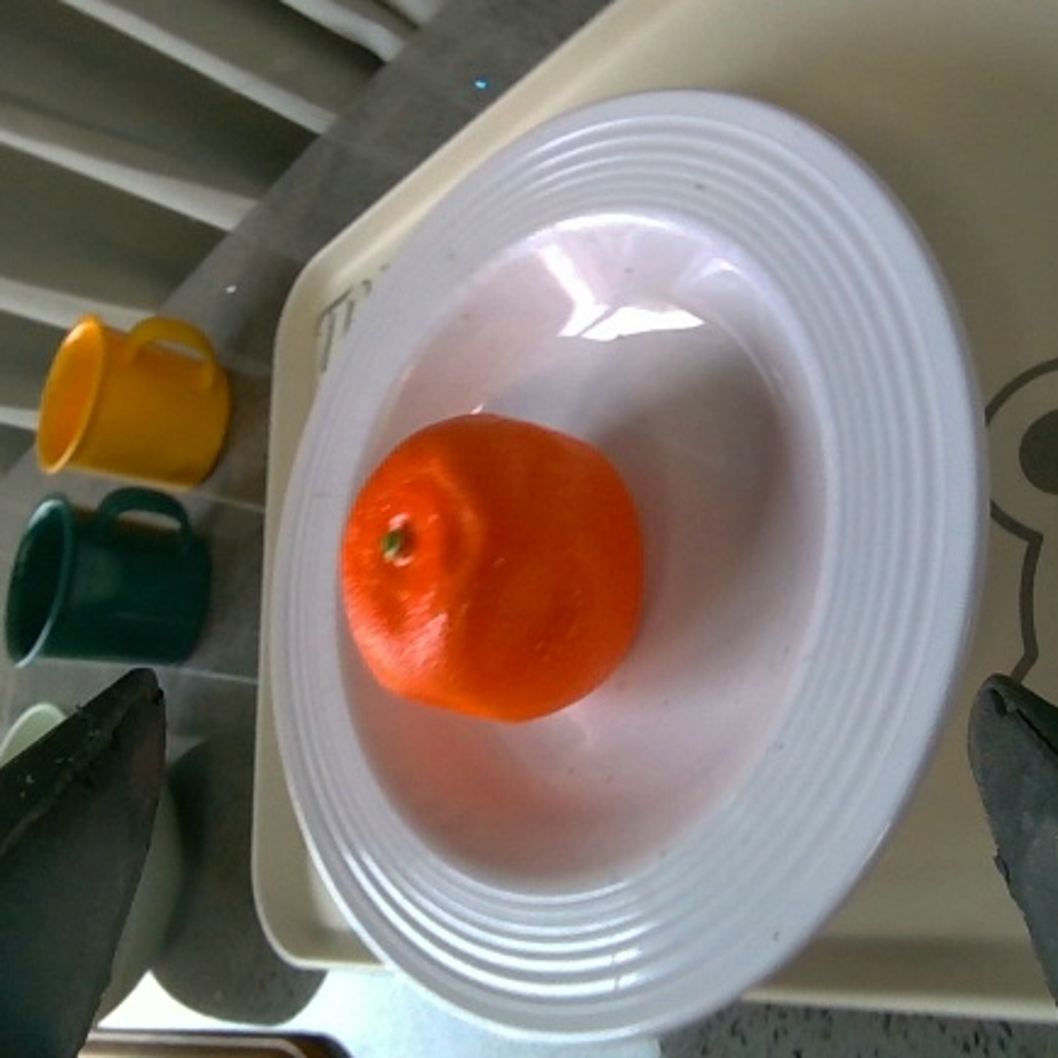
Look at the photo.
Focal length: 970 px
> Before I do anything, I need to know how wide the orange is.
0.071m
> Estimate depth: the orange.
0.208m
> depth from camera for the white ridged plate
0.244m
